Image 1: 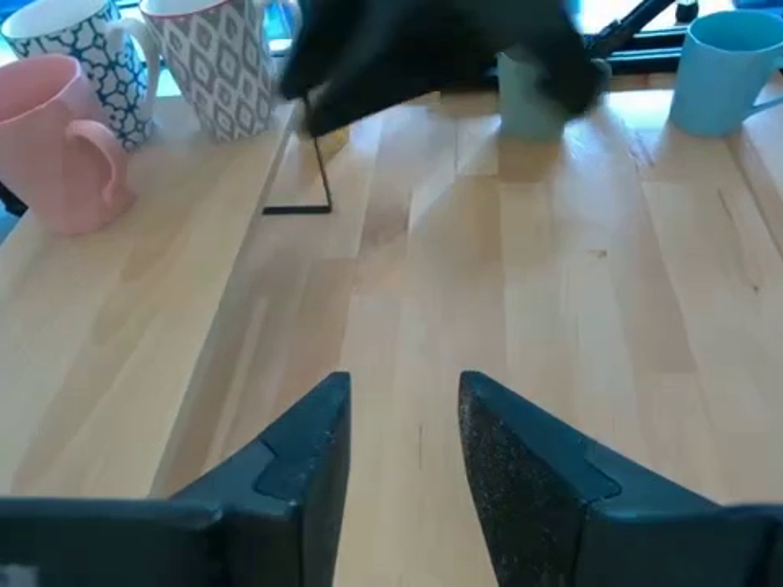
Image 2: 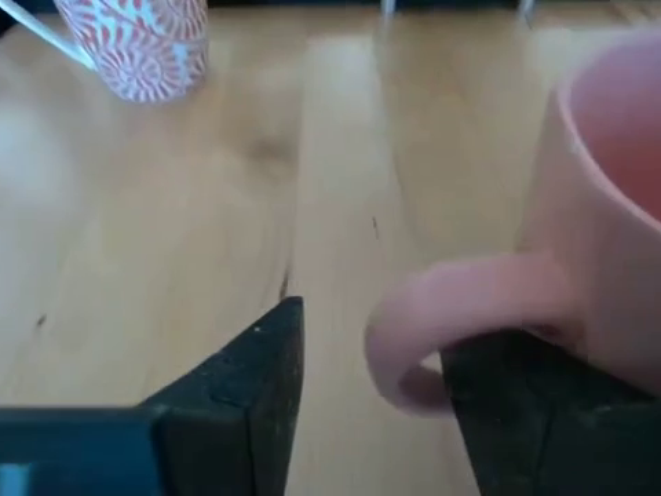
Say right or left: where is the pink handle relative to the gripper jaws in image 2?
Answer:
right
